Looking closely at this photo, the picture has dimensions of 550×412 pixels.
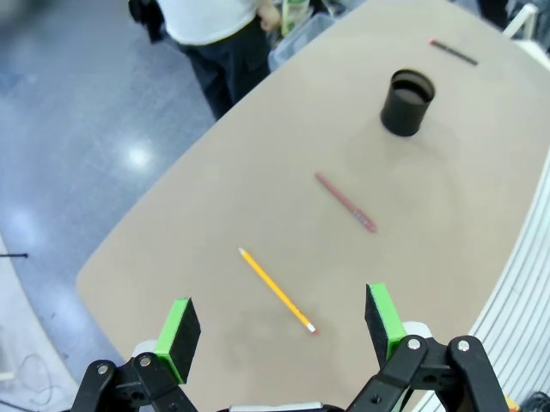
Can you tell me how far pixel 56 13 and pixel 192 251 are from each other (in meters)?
4.500

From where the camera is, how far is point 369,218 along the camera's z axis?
502 millimetres

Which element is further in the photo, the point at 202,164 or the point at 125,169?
the point at 125,169

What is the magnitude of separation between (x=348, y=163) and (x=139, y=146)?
1.594 metres

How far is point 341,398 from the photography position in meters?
0.412

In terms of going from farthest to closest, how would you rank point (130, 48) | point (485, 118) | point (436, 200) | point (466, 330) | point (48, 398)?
point (130, 48), point (48, 398), point (485, 118), point (436, 200), point (466, 330)

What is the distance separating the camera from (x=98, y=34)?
2277 millimetres

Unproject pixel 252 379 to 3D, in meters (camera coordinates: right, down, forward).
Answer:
(-0.040, 0.256, 0.435)

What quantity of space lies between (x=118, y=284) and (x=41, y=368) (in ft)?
5.474

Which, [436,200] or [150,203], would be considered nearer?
[436,200]

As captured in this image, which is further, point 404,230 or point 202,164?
point 202,164

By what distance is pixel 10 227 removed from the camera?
1701 mm

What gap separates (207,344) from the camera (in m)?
0.460

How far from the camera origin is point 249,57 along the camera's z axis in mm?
951

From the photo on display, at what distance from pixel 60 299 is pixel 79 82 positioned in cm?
174.7

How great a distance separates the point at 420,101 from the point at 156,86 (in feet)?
6.207

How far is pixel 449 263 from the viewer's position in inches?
18.20

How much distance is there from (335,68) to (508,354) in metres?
0.747

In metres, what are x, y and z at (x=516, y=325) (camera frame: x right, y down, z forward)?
(0.539, 0.251, 0.521)

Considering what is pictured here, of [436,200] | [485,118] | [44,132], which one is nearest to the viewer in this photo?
[436,200]

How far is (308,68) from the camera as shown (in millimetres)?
620

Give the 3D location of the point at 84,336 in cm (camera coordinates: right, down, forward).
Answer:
(-108.2, 68.1, 141.3)

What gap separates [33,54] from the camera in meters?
2.435
